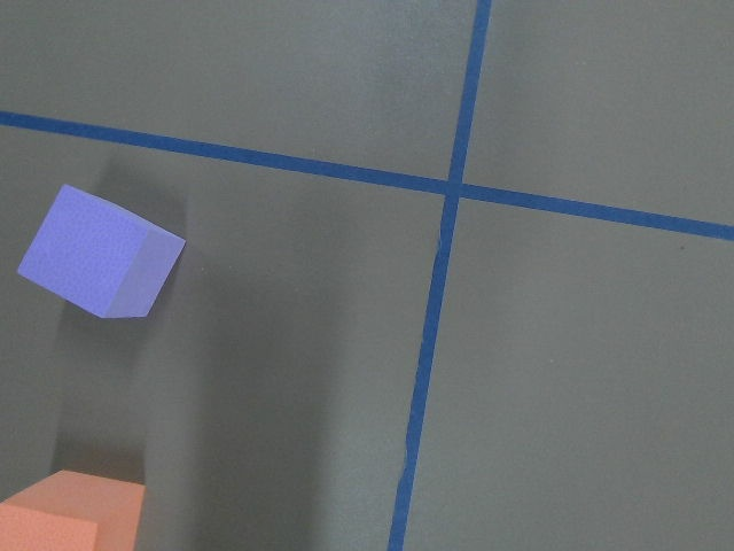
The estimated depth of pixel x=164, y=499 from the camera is 37.1 cm.
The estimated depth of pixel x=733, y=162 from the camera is 37.7 cm.
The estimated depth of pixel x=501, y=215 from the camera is 37.7 cm.
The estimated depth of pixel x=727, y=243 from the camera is 37.4 cm.
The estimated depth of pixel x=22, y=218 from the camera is 38.2 cm.
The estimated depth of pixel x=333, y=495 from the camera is 36.9 cm.
